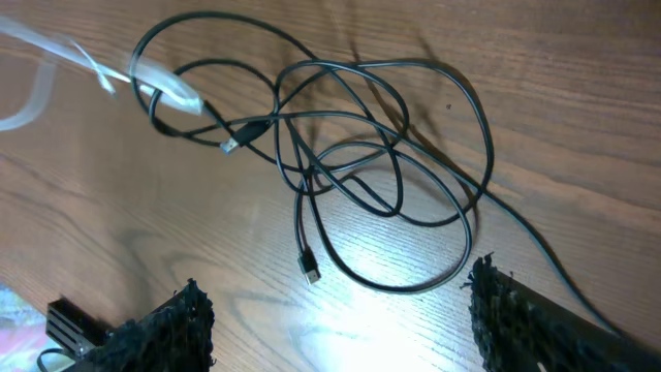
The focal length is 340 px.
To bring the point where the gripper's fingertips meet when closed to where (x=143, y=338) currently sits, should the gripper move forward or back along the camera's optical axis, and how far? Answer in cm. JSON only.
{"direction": "back", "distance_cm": 2.7}

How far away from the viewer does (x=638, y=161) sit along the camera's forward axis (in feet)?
0.783

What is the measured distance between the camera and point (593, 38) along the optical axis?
0.798 ft

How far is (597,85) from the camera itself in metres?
0.245

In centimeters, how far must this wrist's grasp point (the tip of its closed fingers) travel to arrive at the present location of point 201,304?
3.7

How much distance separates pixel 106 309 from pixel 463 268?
54.3cm

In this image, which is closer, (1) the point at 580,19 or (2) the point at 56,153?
(1) the point at 580,19

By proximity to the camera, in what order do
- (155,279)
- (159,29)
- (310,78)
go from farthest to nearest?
(155,279) → (159,29) → (310,78)

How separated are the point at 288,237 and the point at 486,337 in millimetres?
309

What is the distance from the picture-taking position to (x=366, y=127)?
12.70 inches

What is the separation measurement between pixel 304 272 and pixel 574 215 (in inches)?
9.83

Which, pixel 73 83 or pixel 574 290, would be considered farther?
pixel 73 83

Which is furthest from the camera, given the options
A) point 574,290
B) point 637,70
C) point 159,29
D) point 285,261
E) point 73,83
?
point 73,83

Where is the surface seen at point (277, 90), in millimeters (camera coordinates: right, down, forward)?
(-54, -101, 360)

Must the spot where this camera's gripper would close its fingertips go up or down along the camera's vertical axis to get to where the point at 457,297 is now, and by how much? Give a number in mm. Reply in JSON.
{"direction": "down", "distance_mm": 67}

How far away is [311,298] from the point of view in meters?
0.366

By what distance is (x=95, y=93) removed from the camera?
496 millimetres

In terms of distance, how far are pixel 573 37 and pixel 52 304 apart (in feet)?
2.610

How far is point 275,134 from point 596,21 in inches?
11.37

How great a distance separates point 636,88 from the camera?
9.28 inches

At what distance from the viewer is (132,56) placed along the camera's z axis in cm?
45.2

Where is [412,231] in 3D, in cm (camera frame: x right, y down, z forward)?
(7.9, 4.4, 31.2)

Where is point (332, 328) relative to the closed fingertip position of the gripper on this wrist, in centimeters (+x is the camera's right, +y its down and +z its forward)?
(0.5, 11.9, 26.3)

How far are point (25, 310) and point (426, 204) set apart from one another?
3.682ft

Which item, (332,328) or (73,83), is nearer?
(332,328)

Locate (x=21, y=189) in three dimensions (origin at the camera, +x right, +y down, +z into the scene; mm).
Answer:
(-564, 10, 611)

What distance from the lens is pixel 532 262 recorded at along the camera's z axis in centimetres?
27.3
